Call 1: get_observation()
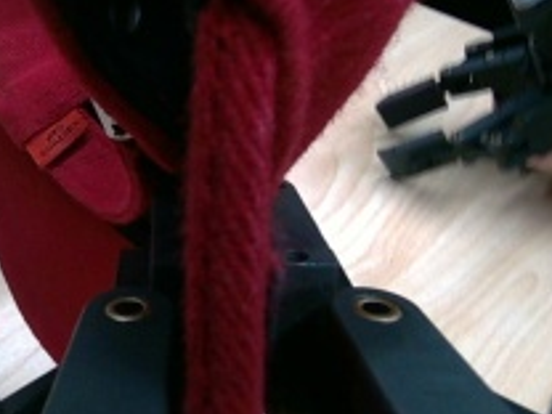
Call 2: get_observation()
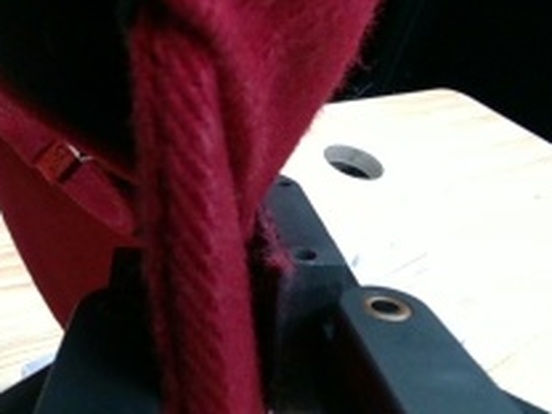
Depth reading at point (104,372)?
approx. 6.3 centimetres
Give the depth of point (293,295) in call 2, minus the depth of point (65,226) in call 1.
-6.1 centimetres
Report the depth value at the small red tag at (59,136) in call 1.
approx. 10.9 centimetres
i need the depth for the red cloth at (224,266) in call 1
approx. 6.4 centimetres
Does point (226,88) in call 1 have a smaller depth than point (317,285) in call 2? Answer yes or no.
yes
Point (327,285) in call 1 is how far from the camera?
approx. 8.2 centimetres
